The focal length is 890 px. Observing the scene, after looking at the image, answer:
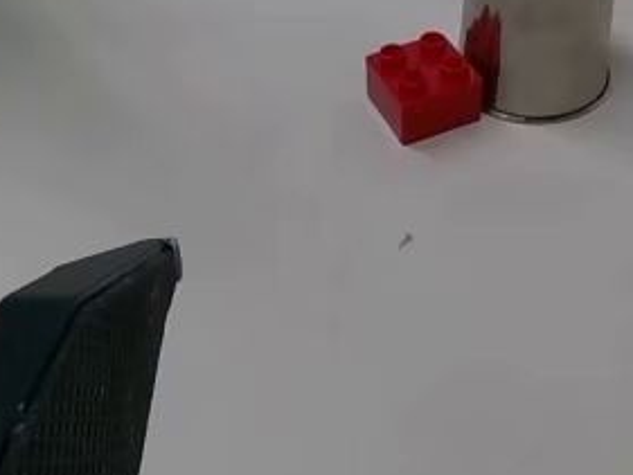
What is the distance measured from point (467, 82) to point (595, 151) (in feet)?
0.16

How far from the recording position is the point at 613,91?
301mm

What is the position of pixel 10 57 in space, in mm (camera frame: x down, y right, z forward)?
(-69, -116, 344)

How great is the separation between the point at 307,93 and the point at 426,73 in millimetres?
46

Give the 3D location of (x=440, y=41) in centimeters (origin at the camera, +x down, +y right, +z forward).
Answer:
(-6.6, 4.2, 29.6)

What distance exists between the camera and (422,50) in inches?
11.63

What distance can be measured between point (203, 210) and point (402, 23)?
11.5cm

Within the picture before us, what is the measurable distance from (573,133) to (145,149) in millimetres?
143

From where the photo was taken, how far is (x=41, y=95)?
0.33 m

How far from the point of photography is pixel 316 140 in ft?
0.98

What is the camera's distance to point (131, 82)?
1.070 feet

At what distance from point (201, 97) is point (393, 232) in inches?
3.68

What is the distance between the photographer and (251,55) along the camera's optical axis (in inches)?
13.03

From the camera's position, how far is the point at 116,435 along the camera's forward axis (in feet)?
0.27

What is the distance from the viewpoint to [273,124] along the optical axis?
0.30m

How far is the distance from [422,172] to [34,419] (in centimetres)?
22.6

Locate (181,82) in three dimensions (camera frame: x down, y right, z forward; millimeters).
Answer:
(-57, -48, 324)

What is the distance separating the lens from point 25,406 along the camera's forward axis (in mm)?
67
